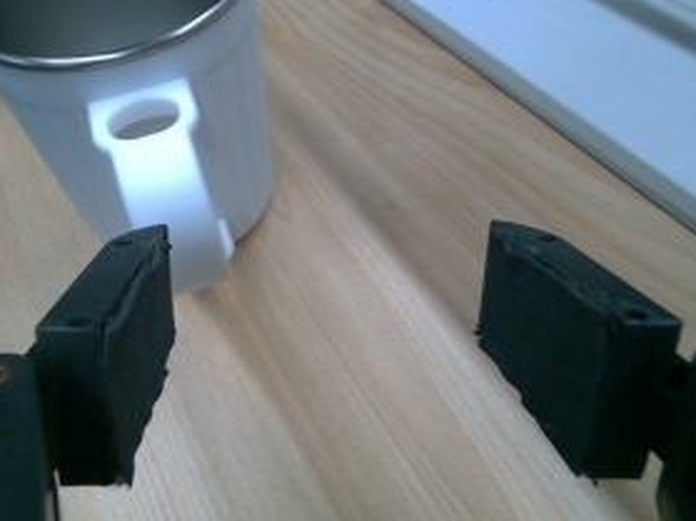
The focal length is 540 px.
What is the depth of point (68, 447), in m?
0.068
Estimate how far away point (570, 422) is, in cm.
7.4
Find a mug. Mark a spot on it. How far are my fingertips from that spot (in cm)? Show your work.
Where the fingertips would meet: at (323, 253), depth ≈ 11.2 cm
Mug: at (108, 6), depth ≈ 16.8 cm
Forward = object depth − fingertip depth = 16.8 − 11.2 = 5.6 cm
Right of the fingertips ≈ -6.3 cm
Down from the fingertips ≈ -7.4 cm
Total distance = √(forward² + right² + down²) = √(5.6² + (-6.3)² + (-7.4)²) = 11.2 cm
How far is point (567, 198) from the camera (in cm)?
21.9
